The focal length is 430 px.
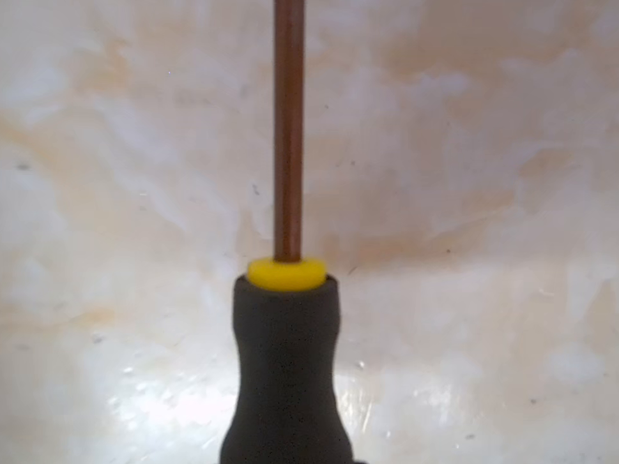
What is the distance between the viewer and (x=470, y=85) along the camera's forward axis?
0.123 m

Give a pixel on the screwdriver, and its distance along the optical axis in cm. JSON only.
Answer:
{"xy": [285, 387], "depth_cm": 6.8}

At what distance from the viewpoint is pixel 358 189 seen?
127 mm

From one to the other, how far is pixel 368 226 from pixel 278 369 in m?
0.068

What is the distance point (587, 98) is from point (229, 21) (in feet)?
0.321

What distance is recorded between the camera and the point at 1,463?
145 millimetres

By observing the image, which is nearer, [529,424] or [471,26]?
[471,26]

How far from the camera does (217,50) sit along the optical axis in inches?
4.70

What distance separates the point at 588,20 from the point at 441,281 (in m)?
0.073

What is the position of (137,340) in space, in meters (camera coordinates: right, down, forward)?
(-0.057, 0.033, 0.135)

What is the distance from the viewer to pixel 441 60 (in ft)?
0.398

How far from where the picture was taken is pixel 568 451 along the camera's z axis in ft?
0.468

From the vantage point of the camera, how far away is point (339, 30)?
0.392ft

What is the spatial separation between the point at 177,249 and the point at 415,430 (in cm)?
9.5

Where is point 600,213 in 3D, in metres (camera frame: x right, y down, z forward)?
(0.082, -0.004, 0.129)

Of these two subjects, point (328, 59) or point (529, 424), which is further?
point (529, 424)

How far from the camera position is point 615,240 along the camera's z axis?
0.131 metres
